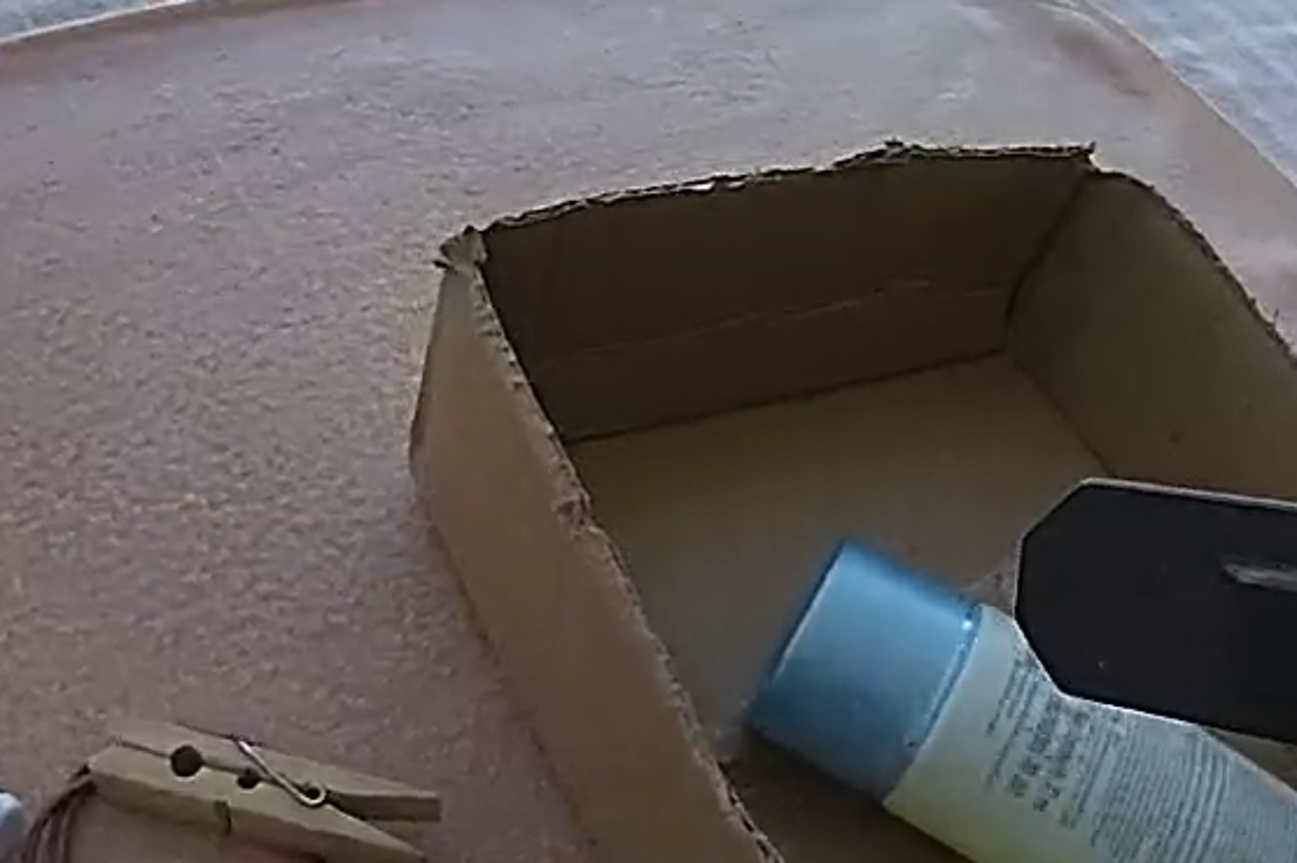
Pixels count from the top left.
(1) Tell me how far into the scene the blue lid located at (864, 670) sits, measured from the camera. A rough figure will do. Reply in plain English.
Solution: The depth of the blue lid located at (864, 670) is 25 centimetres.
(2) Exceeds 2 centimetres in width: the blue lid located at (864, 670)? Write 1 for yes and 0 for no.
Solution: 1
